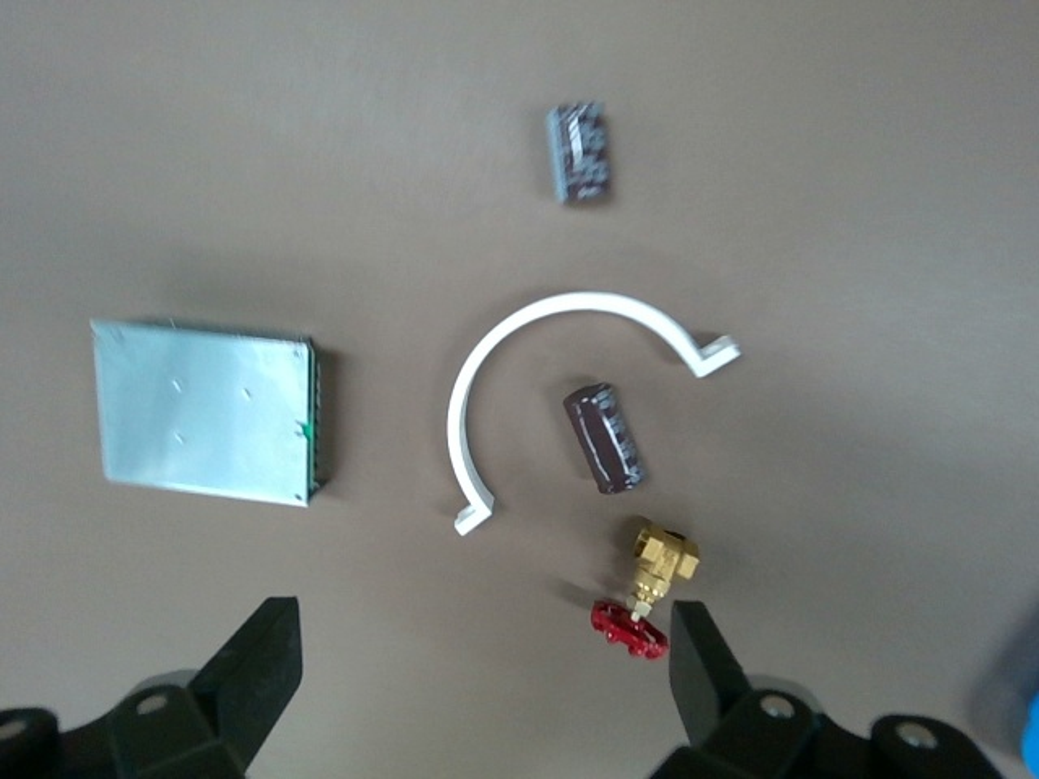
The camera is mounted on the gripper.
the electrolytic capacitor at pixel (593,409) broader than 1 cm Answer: yes
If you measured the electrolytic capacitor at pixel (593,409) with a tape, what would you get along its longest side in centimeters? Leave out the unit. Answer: 6.5
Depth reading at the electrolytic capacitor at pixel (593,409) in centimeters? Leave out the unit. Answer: 36.4
